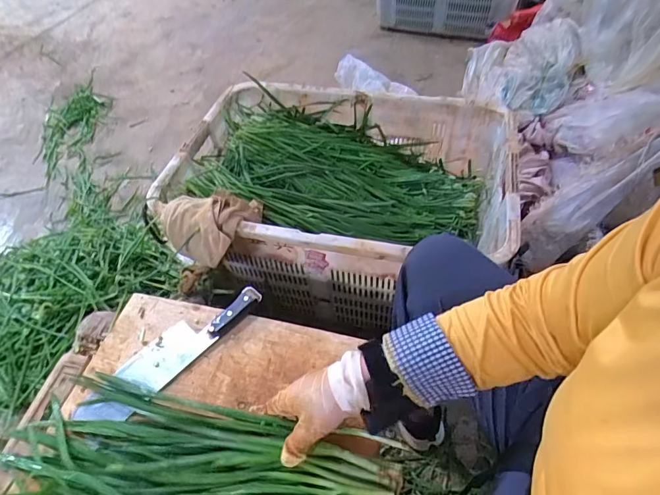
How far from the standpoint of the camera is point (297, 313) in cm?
96.7

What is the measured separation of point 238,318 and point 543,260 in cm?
79.0

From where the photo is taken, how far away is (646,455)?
199mm

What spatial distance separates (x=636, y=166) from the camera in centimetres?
92.3

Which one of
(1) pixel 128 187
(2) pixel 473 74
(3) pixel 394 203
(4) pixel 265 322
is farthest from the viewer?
(2) pixel 473 74

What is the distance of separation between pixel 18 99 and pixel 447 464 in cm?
204.2

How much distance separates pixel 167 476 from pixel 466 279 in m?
0.45

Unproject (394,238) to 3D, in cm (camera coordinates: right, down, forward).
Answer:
(14.1, -2.0, 90.1)

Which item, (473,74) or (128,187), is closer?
(128,187)

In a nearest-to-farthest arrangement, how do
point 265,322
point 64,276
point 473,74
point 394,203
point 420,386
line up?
point 420,386, point 265,322, point 64,276, point 394,203, point 473,74

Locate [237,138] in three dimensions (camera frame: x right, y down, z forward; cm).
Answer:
(-21.0, -24.7, 93.1)

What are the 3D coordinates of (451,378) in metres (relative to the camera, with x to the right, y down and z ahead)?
(0.117, 0.126, 0.395)

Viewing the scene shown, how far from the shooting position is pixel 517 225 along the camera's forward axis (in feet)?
2.25

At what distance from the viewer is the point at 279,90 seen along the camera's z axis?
39.80 inches

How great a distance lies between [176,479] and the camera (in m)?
0.44

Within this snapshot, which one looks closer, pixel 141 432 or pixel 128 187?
pixel 141 432

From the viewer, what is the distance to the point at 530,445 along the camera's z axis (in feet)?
1.31

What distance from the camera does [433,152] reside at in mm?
1073

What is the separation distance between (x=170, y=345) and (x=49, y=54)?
1.97 metres

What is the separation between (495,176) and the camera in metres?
0.90

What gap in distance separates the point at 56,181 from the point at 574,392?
1591 mm

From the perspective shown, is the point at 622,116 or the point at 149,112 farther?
the point at 149,112

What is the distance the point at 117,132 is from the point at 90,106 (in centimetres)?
22.0
